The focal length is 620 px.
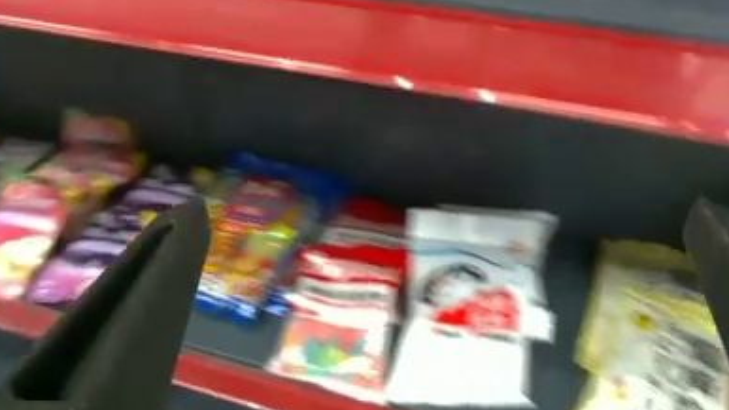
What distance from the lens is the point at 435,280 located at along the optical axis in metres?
0.659

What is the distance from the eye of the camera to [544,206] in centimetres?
76.3

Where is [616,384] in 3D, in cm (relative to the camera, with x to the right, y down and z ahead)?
(24.7, 17.6, 58.7)

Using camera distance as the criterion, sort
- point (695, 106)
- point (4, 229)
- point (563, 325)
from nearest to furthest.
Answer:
point (695, 106) < point (563, 325) < point (4, 229)

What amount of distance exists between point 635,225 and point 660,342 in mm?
168

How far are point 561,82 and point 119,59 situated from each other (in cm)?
71.1

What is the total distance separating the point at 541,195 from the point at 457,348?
241mm

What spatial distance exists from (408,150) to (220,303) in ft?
0.956

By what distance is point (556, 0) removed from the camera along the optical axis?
30.4 cm

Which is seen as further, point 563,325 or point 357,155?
point 357,155

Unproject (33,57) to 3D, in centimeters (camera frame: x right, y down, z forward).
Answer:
(-46.7, -20.7, 92.1)

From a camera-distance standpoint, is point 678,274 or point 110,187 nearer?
point 678,274

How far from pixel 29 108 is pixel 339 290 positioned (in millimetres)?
639

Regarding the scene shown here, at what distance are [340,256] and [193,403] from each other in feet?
1.797

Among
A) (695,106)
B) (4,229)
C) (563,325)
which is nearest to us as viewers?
(695,106)

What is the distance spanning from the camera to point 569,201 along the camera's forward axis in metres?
0.747

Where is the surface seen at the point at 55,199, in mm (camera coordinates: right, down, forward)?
(-395, -6, 824)

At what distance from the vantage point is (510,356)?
0.613m

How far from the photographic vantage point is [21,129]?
104.3 cm

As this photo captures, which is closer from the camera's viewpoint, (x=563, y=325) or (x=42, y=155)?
(x=563, y=325)

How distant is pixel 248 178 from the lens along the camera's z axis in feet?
2.724

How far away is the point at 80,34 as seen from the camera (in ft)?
1.232

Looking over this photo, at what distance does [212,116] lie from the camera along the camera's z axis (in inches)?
34.04
